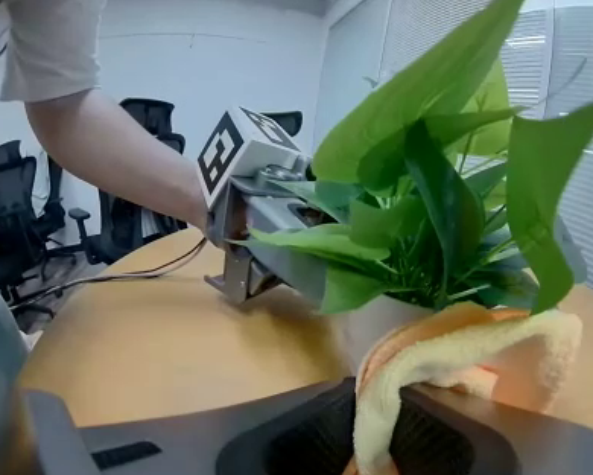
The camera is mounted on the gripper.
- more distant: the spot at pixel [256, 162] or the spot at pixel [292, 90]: spot at pixel [292, 90]
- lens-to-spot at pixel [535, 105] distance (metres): 0.47
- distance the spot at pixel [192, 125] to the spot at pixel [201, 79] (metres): 0.48
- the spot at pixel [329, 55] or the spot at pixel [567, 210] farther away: spot at pixel [329, 55]
